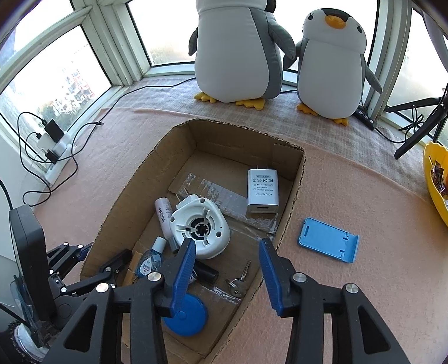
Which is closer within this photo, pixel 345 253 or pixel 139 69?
pixel 345 253

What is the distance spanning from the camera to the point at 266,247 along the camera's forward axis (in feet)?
0.33

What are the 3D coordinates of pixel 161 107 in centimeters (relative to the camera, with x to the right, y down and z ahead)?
(-14.4, -17.6, 37.8)

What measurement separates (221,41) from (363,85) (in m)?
0.25

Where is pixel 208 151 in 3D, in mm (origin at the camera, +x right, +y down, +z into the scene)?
(-24, -45, 267)

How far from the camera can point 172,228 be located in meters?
0.16

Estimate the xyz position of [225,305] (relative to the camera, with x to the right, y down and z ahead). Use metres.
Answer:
(0.001, 0.131, 0.159)

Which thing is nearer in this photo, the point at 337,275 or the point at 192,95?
the point at 337,275

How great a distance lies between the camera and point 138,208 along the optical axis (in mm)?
207

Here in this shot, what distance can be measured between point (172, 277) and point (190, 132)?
21.0 cm

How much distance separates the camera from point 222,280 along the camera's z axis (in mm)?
174

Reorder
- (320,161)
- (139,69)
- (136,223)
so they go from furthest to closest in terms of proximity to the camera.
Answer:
(139,69) → (320,161) → (136,223)

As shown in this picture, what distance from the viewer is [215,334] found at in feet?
0.47

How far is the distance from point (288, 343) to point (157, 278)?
0.17 m

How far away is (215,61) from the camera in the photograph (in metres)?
0.27

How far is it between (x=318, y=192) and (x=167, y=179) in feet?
0.67

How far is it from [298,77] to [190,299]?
0.37 m

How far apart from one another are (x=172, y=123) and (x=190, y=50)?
0.570ft

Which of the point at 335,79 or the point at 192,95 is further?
the point at 192,95

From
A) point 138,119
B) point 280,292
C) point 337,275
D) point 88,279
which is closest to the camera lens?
point 280,292

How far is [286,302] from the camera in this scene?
0.06 m

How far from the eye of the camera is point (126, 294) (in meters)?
0.06

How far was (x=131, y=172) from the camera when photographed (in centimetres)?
28.4
